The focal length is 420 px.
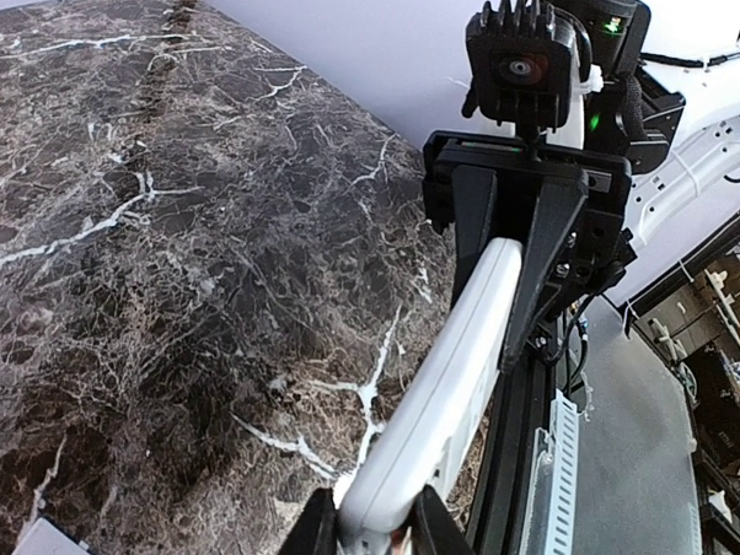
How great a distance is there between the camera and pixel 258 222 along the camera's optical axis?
1.087ft

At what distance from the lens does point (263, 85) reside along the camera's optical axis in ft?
1.569

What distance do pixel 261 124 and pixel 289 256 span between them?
180mm

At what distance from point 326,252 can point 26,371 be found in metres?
0.247

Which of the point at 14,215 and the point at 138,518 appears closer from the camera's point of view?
the point at 138,518

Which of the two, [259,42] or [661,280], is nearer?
[259,42]

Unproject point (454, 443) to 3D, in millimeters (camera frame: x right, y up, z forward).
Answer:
(22, -44, 105)

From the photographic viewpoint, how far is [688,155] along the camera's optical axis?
0.346 meters

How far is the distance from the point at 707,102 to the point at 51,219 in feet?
1.567

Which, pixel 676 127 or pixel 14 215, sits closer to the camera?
pixel 14 215

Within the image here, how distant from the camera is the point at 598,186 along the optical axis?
17.1 centimetres

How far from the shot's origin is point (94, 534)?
0.143m

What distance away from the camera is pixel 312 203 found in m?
0.385

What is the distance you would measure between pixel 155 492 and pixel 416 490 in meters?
0.161

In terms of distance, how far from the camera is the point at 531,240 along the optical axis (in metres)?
0.156

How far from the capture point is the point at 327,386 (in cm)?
27.5

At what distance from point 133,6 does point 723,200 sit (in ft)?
3.110

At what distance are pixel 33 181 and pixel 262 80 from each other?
0.332 meters

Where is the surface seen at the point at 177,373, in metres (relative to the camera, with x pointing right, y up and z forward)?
(-0.111, -0.055, 0.222)

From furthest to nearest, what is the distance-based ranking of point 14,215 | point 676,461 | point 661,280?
point 661,280 → point 676,461 → point 14,215

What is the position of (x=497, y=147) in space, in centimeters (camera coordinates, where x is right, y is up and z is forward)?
(5.8, 5.9, 18.2)

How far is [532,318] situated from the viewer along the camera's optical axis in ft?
0.562

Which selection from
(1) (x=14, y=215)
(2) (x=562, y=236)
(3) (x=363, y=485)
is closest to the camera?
(3) (x=363, y=485)
